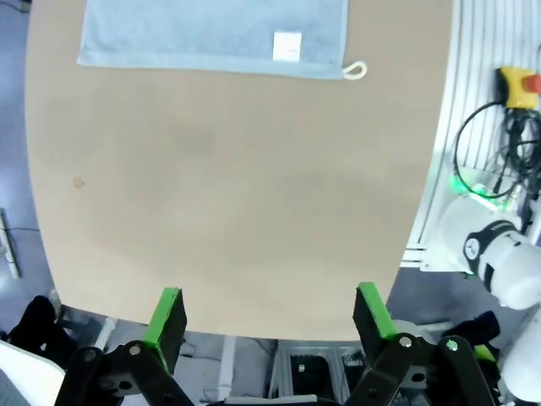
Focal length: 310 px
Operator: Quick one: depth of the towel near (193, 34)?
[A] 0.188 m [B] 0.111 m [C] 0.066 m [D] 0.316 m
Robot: D
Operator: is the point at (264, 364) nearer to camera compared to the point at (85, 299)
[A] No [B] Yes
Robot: A
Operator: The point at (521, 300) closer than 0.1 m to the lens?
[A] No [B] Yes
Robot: A
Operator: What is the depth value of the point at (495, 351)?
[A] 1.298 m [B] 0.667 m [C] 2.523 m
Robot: A
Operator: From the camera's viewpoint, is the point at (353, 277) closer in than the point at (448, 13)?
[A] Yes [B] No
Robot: B
